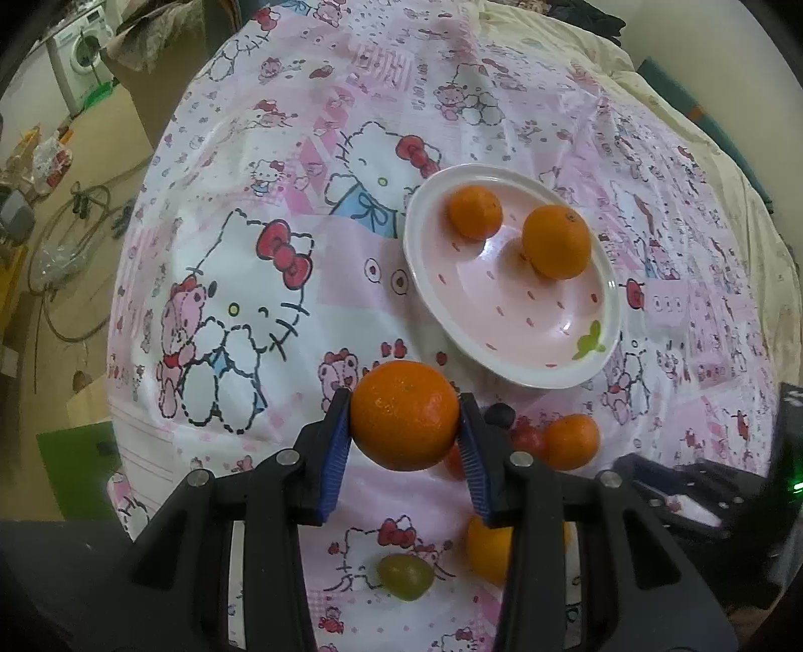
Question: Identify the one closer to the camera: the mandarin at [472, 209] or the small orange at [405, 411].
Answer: small orange

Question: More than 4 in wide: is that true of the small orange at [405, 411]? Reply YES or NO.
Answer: NO

